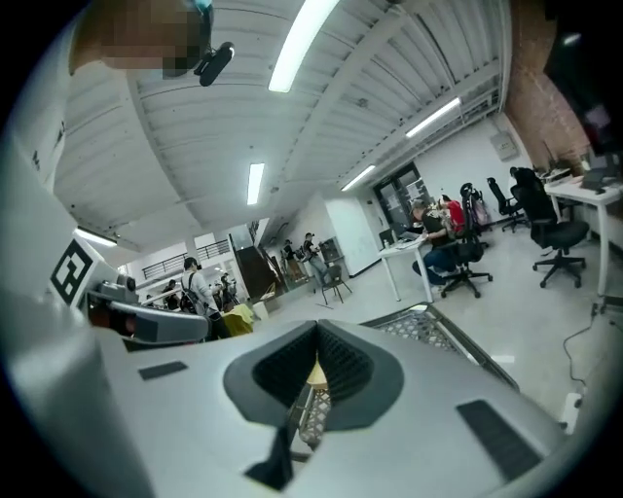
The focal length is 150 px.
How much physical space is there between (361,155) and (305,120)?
1.97 meters

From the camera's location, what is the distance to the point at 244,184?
2589 millimetres

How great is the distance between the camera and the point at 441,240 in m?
1.35

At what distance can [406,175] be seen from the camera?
3.95 meters

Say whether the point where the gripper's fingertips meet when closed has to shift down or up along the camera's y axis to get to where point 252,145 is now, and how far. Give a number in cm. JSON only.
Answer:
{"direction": "up", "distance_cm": 153.2}

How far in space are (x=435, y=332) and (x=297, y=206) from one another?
16.133 ft

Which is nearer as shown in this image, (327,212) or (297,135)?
(297,135)

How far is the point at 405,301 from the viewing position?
1.75 meters

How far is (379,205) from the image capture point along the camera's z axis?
16.426ft

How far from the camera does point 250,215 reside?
3854mm

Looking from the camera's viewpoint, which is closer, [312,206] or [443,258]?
[443,258]

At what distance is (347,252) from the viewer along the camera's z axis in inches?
160.41

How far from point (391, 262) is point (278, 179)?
3530 millimetres

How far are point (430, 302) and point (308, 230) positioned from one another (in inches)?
166.40

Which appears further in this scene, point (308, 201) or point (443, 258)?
point (308, 201)

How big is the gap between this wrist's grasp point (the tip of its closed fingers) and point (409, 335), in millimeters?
625

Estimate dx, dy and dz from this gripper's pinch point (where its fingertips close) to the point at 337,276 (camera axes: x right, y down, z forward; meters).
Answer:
(0.437, 0.573, 2.893)

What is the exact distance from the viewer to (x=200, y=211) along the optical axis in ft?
8.72

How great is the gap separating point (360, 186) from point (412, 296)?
14.383ft

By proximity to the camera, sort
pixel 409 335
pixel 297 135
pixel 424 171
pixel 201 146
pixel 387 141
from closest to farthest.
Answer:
pixel 409 335 → pixel 201 146 → pixel 297 135 → pixel 387 141 → pixel 424 171

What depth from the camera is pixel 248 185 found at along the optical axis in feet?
6.77

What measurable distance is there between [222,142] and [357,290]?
3433 millimetres

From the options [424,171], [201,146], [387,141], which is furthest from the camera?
[424,171]

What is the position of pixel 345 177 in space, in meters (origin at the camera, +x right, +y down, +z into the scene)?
(0.841, -2.066, 4.061)

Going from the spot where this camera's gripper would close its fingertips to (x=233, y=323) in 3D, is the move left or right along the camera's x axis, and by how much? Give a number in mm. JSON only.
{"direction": "left", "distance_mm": 1293}

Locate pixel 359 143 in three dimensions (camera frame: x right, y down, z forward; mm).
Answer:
(901, -2179, 2633)

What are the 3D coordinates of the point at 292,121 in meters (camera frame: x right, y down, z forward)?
(-0.332, -1.721, 1.617)
